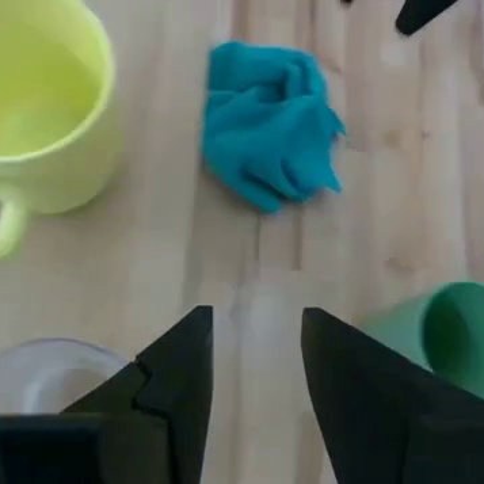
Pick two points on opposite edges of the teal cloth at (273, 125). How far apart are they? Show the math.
Real size ≈ 16.3 cm
Edge pixels: (269, 212), (277, 48)
Size in the image = √((277 - 269)² + (212 - 48)²) = 164 px
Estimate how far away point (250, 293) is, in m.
0.415
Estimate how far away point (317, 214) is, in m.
0.443
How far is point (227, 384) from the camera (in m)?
0.393
